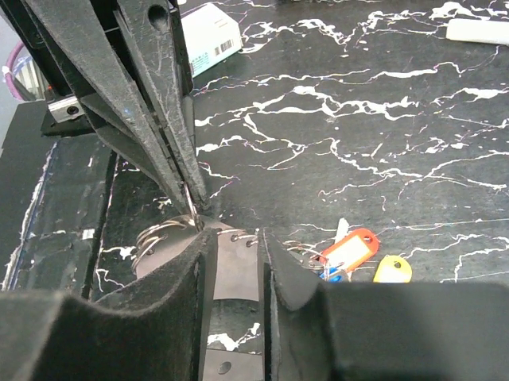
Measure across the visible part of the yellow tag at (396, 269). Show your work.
True size: about 2.3 cm
Edge pixels: (378, 269), (410, 269)
Apparent size = 410 - 378 = 32 px
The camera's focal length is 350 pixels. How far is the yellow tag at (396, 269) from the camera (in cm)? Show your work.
Depth = focal length * true size / apparent size = 350 * 2.3 / 32 = 25.2 cm
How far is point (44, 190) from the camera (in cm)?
32.3
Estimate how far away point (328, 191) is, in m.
0.283
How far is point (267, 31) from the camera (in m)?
0.396
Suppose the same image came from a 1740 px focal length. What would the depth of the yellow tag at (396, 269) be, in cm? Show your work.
Depth = focal length * true size / apparent size = 1740 * 2.3 / 32 = 125.1 cm
